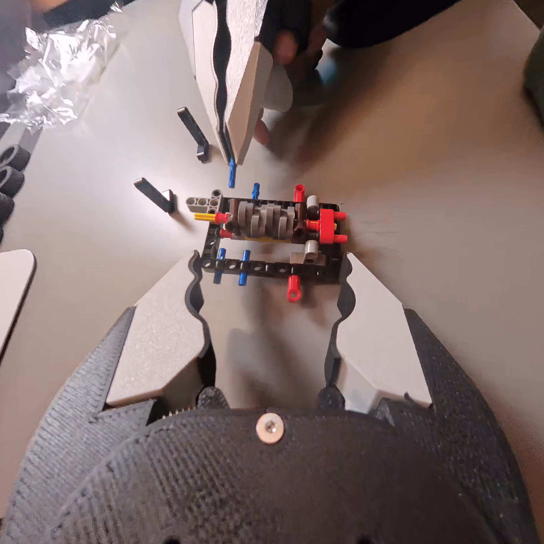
the pale grey desk at (412, 176) ↔ the spot at (339, 300) distance ... 12 cm
depth of the pale grey desk at (412, 176) ... 16 cm
the spot at (536, 541) distance to camera ... 4 cm
